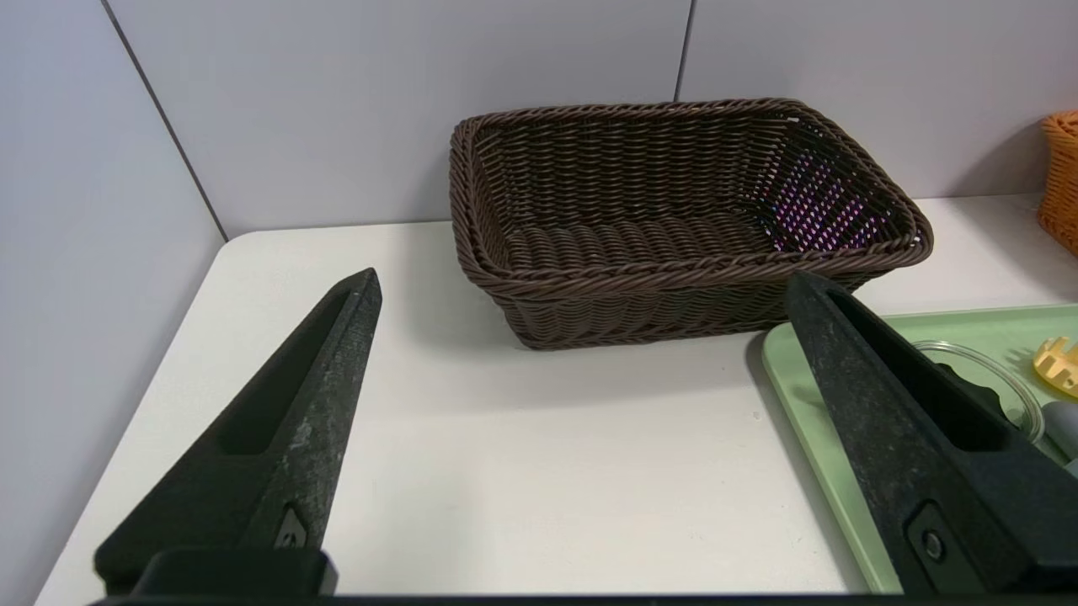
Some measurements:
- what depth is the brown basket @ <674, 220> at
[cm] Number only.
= 48.7
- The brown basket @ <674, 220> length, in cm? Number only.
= 29.9
